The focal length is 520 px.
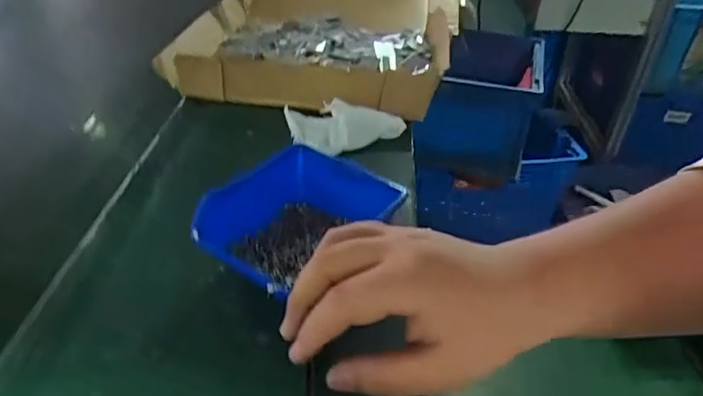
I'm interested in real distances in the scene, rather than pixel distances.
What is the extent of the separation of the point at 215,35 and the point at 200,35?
0.077ft

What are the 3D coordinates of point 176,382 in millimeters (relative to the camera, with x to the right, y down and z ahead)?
(-115, 122, 345)

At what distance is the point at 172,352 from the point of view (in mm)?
364

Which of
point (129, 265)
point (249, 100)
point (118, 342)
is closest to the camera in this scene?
point (118, 342)

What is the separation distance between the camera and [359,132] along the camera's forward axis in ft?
1.941

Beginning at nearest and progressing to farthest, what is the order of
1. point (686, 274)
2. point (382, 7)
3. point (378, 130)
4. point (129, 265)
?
point (686, 274)
point (129, 265)
point (378, 130)
point (382, 7)

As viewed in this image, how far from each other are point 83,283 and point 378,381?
0.283m

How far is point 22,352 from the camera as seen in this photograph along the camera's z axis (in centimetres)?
35.5

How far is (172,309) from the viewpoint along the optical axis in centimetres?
40.1

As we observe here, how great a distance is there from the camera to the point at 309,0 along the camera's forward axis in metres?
1.026

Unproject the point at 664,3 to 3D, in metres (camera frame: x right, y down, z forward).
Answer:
(0.855, -0.531, 1.425)

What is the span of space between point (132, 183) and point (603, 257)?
1.424 ft

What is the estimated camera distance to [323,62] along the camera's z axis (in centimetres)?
70.8

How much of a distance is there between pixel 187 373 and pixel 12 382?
0.357 ft

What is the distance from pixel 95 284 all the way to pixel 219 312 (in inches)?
4.47

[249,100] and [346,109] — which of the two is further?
[249,100]

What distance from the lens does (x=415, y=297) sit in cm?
25.3

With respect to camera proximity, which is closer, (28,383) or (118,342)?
(28,383)

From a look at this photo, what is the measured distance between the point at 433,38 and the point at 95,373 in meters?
0.753

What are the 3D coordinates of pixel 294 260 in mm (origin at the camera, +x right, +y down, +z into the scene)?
(-46, 51, 423)

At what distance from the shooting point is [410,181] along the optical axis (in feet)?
1.909

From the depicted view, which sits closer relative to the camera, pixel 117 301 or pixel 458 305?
pixel 458 305

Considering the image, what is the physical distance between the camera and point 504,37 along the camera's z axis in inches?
57.37
